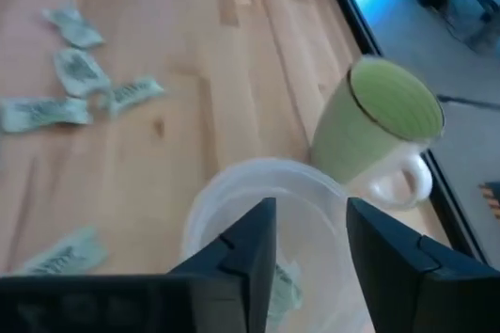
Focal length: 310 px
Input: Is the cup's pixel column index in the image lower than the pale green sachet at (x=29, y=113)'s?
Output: no
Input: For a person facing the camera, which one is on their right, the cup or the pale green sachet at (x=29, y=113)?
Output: the pale green sachet
